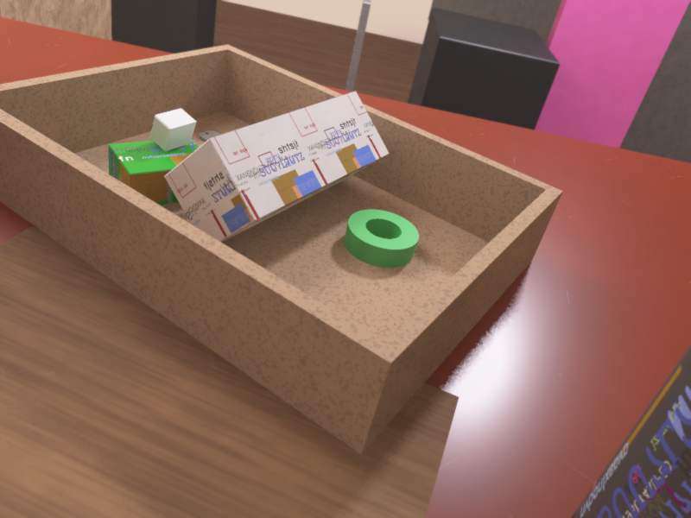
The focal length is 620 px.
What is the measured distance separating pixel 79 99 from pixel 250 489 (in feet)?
1.291

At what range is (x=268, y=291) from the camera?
35.2cm

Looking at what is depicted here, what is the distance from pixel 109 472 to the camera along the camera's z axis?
0.321m

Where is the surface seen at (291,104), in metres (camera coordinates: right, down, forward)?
(-0.058, -0.165, 0.658)

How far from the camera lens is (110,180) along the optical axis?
0.411 metres

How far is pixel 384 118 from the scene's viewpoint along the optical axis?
0.601 m

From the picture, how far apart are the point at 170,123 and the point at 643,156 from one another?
2.216 feet

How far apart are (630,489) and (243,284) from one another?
223 mm

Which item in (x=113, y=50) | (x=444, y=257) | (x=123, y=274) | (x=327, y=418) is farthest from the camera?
(x=113, y=50)

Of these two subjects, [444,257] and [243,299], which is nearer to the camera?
[243,299]

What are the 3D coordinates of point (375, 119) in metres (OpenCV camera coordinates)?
(0.029, -0.137, 0.607)

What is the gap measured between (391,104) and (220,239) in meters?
0.461

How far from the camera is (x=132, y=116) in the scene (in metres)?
0.612

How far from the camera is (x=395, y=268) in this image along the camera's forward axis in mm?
521

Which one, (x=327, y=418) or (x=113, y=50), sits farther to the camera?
(x=113, y=50)

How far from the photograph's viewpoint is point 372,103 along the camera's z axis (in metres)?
0.847

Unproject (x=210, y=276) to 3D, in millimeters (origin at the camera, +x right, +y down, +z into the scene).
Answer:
(-83, 11, 378)

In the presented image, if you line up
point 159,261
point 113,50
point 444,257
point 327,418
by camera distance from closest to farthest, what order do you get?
1. point 327,418
2. point 159,261
3. point 444,257
4. point 113,50

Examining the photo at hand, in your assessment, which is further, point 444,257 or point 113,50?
point 113,50

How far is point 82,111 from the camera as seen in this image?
1.839 ft

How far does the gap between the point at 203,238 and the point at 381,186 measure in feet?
0.954

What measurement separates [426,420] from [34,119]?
0.407 metres

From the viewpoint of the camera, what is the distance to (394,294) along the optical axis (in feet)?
1.610
